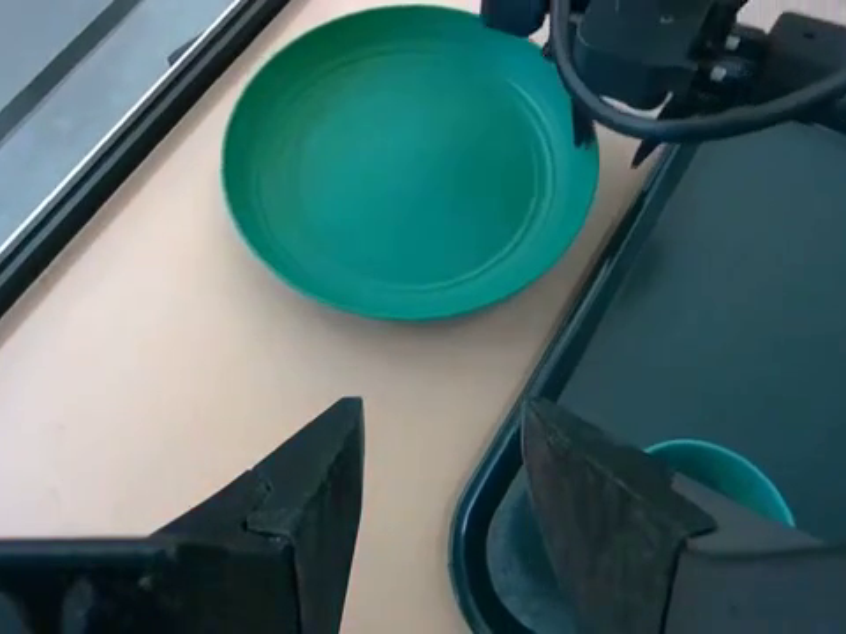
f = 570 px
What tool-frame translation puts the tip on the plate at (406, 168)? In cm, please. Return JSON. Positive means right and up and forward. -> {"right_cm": -0.1, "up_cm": 1.7, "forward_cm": 35.3}
